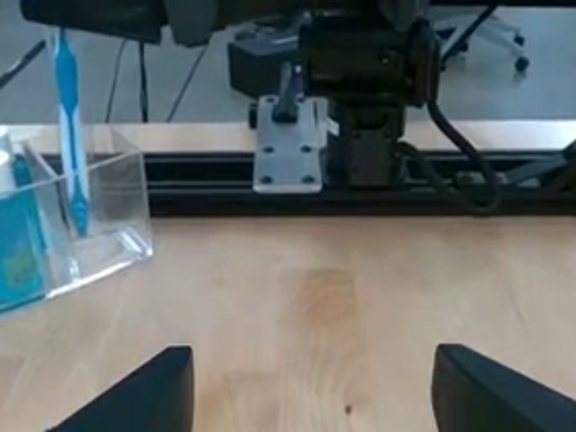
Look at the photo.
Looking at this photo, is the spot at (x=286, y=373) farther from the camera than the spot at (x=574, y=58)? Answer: No.
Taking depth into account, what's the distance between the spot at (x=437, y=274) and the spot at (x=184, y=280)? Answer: 16.0 cm.
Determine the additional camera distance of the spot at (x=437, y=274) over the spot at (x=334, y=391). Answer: 8.9 cm.
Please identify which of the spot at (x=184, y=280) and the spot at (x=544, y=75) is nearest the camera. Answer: The spot at (x=184, y=280).
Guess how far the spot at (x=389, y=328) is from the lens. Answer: 38.1 cm.
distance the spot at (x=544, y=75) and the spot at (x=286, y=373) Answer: 326.3 cm.
